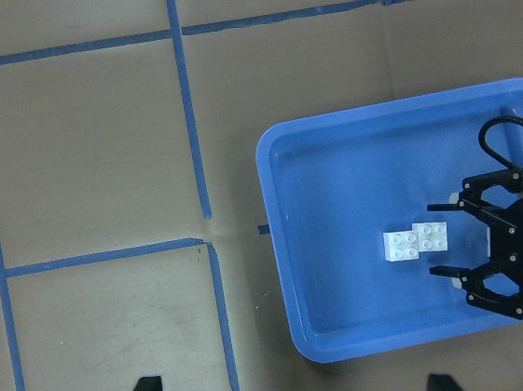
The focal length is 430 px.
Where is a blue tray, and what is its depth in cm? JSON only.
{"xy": [349, 176], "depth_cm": 50.0}
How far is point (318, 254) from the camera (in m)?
0.499
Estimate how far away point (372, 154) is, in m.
0.501
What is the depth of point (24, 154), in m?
0.490
